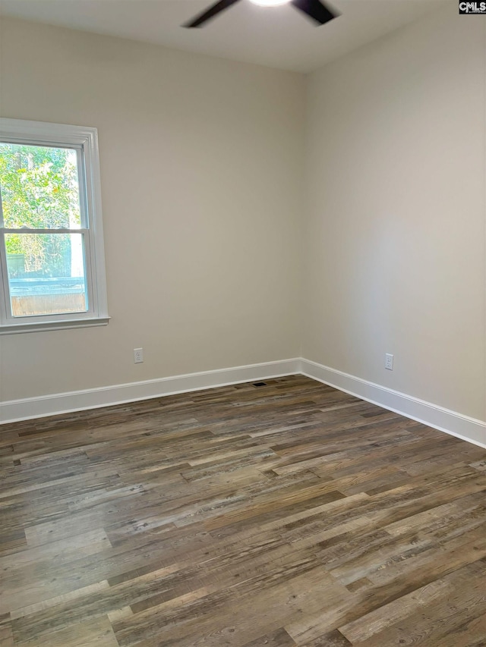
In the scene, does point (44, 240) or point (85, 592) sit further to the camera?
point (44, 240)

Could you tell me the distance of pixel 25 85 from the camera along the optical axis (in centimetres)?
322

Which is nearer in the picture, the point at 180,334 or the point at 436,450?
the point at 436,450

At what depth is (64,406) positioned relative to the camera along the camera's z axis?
3648 millimetres

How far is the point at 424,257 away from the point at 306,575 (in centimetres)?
231

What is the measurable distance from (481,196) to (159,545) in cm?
270

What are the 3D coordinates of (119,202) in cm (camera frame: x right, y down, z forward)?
(-98, -96, 365)

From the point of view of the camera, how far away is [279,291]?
14.9 ft

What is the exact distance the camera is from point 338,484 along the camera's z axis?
2.57 m

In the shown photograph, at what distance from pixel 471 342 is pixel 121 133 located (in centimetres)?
297

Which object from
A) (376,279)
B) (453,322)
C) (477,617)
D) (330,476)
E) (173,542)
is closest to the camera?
(477,617)

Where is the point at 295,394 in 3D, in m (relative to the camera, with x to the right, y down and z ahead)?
(0.46, 0.63, 4.11)

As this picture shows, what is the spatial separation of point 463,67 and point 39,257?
317cm

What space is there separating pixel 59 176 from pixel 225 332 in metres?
1.89

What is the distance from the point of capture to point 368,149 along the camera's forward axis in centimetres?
371

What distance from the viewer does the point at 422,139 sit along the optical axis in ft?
10.6

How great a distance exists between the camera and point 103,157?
3547 millimetres

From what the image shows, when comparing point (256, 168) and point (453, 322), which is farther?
point (256, 168)

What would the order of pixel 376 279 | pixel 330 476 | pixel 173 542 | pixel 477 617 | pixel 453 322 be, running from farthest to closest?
1. pixel 376 279
2. pixel 453 322
3. pixel 330 476
4. pixel 173 542
5. pixel 477 617

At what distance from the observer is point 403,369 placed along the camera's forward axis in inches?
141

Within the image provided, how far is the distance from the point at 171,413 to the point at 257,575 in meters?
1.90

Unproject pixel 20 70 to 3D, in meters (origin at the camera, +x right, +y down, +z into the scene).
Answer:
(-1.54, -1.75, 3.20)

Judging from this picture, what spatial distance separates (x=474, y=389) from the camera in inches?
120
